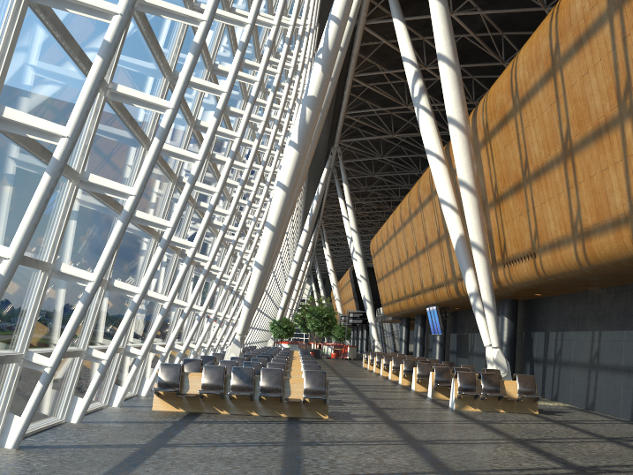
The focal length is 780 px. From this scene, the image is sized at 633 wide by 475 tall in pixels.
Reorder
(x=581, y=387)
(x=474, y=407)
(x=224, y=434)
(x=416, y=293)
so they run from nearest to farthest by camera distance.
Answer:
(x=224, y=434)
(x=474, y=407)
(x=581, y=387)
(x=416, y=293)

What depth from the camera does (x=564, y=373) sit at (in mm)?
21306

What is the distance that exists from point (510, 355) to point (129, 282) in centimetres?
1532

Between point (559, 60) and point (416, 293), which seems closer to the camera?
point (559, 60)

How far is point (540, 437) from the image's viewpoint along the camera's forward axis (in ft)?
42.0

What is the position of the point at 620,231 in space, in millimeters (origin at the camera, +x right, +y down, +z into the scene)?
(5292, -83, 13792)

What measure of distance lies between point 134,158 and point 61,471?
5.46 metres

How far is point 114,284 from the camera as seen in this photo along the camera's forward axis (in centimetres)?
1188

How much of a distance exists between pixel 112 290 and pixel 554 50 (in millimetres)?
9491

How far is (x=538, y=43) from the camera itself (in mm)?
16314

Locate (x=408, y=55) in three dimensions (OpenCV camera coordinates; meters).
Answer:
(2.95, -5.82, 26.02)

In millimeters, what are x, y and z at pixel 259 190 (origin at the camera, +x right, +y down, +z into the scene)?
(-2246, -1841, 31240)

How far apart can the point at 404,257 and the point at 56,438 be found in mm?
29052

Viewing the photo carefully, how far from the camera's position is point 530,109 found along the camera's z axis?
1729cm

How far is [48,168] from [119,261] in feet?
20.2

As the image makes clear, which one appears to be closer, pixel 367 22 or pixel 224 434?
pixel 224 434

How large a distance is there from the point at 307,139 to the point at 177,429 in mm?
11574

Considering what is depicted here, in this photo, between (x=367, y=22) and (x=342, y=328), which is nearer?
(x=367, y=22)

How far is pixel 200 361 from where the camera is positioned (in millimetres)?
17287

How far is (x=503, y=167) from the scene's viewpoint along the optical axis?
1983 cm

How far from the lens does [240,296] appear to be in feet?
91.8

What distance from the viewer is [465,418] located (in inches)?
605

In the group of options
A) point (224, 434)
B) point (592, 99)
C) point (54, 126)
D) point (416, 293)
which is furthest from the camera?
point (416, 293)
